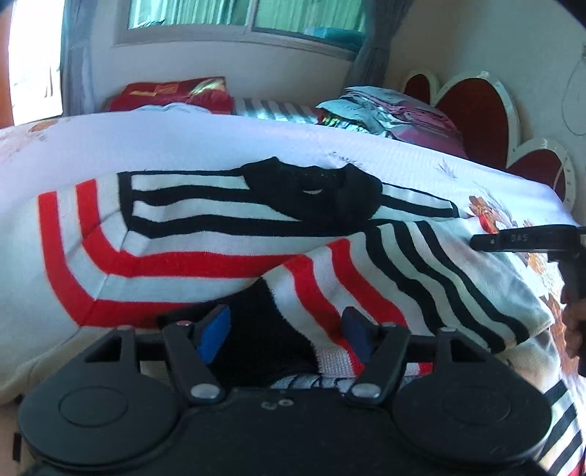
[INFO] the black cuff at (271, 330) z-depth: 146 millimetres
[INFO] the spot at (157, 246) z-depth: 172 millimetres
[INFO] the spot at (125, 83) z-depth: 1230 millimetres
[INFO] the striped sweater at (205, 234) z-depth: 190 millimetres
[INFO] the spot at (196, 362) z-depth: 72 millimetres
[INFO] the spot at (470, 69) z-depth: 1067 millimetres
